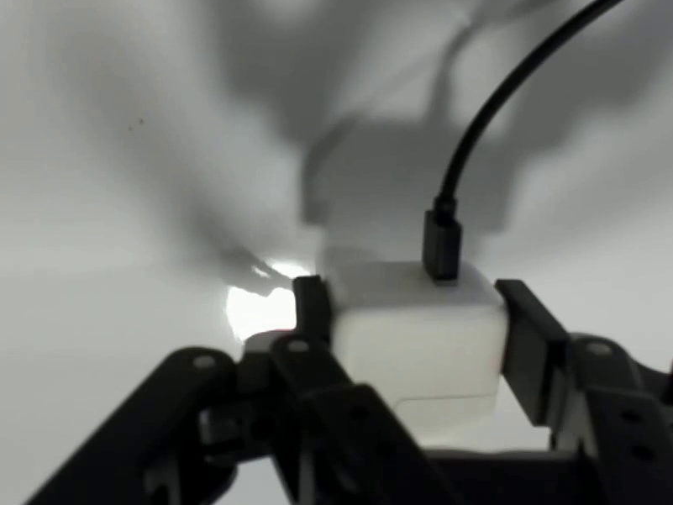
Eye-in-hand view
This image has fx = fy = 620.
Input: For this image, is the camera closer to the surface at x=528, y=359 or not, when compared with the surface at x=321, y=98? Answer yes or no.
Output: yes
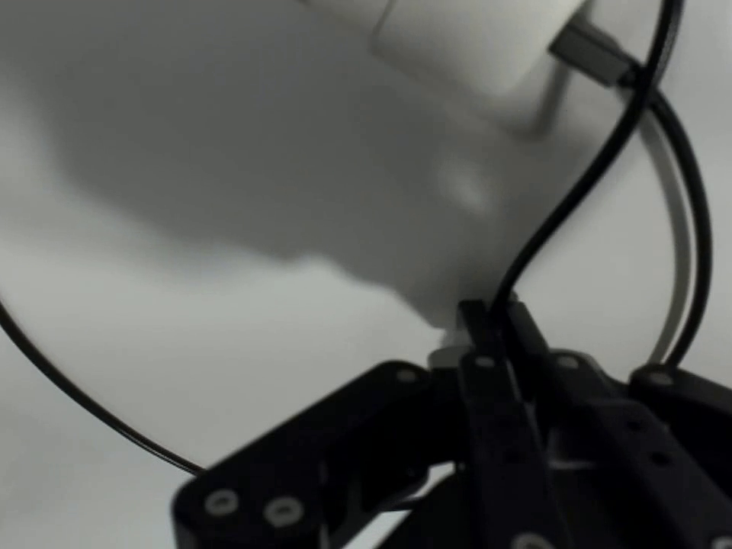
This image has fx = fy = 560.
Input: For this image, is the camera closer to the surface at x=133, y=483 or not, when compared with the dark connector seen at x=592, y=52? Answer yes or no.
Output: no
